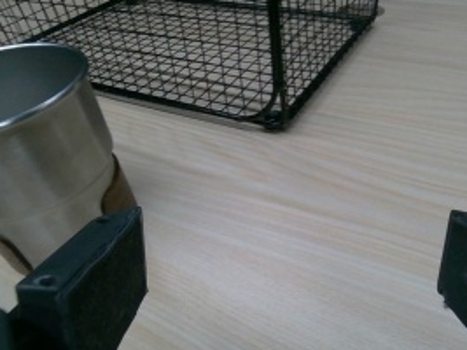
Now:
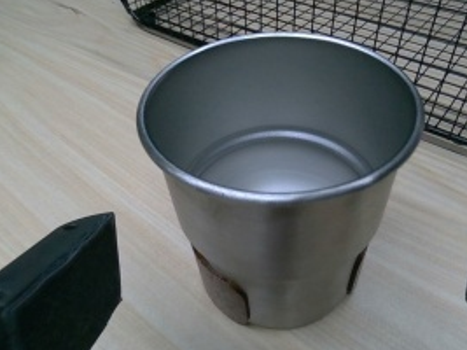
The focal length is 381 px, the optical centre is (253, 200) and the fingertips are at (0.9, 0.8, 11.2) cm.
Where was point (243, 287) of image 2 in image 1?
[4, 237]
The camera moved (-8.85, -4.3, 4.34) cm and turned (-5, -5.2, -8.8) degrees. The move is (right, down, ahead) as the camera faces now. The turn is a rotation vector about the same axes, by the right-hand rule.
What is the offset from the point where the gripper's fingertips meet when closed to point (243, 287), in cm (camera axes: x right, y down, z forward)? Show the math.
Same point in image 1: (4, 237)
Lens distortion: small
With the camera's turn undone = (4, 237) rotated by (5, 5.2, 8.8) degrees = (51, 169)
Parallax in x = 51 - 243 = -192 px
Pixels from centre = 51 - 253 = -202 px
Depth = (focal length × move right - pixels from centre × move ahead) / parallax = (381 × (-8.85) - (-202) × 4.34) / (-192) = (-3371.85 - (-876.68)) / (-192) = -2495.17 / (-192) = 13.0 cm
Right of the camera = (x - centre x) × depth / focal length = (243 - 253) × 13.0 / 381 = -0.3 cm
Down from the camera = (y - centre y) × depth / focal length = (287 - 200) × 13.0 / 381 = 3.0 cm
Offset = (right, down, depth) - fingertips = (-0.3, 3.0, 13.0) - (0.9, 0.8, 11.2) = (-1.2, 2.2, 1.8) cm
Would closing now pinch that exact spot? no
